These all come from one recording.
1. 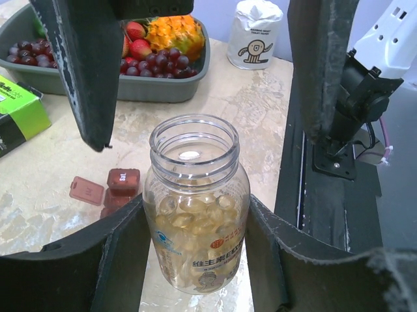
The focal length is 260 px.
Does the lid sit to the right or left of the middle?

left

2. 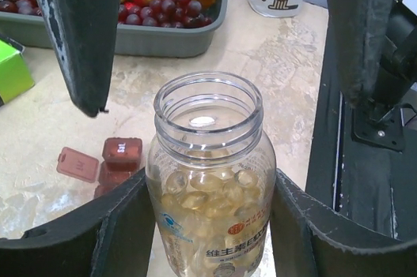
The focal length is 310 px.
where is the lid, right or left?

left

